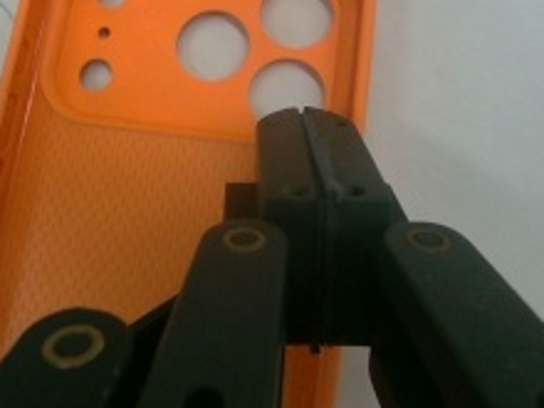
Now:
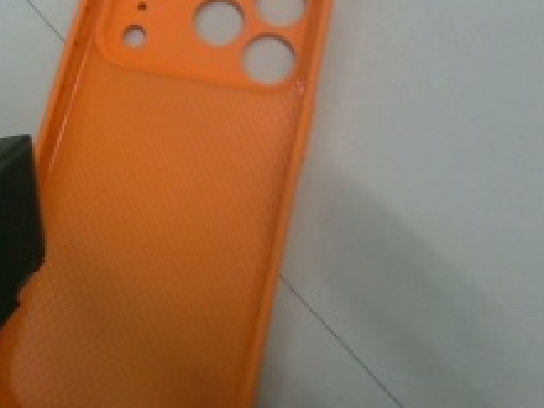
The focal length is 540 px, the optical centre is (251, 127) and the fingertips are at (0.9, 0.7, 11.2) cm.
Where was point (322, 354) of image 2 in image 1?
out of view
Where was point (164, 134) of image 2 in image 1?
[149, 218]
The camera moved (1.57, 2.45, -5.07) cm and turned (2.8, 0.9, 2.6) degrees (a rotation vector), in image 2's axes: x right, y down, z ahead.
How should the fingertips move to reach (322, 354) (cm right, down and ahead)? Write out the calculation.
Same point in image 1: out of view, so can't triangulate
Depth by eye ≈ 14.6 cm
Right of the camera = (x - centre x) × depth / focal length = (322 - 251) × 14.6 / 540 = 1.9 cm
Down from the camera = (y - centre y) × depth / focal length = (354 - 127) × 14.6 / 540 = 6.1 cm
From the fingertips = (right, down, depth) - fingertips = (1.9, 6.1, 14.6) - (0.9, 0.7, 11.2) = (1.0, 5.4, 3.4) cm
Between the fingers? no
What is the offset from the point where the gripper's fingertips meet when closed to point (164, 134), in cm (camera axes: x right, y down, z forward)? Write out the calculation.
Same point in image 1: (149, 218)
Lens distortion: small
With the camera's turn undone = (149, 218) rotated by (-2.8, -0.9, -2.6) degrees = (144, 251)
Parallax in y = 251 - 134 = 117 px
Pixels from centre = 251 - 127 = 124 px
Depth = (focal length × move down - pixels from centre × move ahead) / parallax = (540 × 2.45 - 124 × (-5.07)) / 117 = (1323 - (-628.68)) / 117 = 1951.68 / 117 = 16.7 cm
Right of the camera = (x - centre x) × depth / focal length = (164 - 251) × 16.7 / 540 = -2.7 cm
Down from the camera = (y - centre y) × depth / focal length = (134 - 127) × 16.7 / 540 = 0.2 cm
From the fingertips = (right, down, depth) - fingertips = (-2.7, 0.2, 16.7) - (0.9, 0.7, 11.2) = (-3.6, -0.5, 5.5) cm
Between the fingers? no
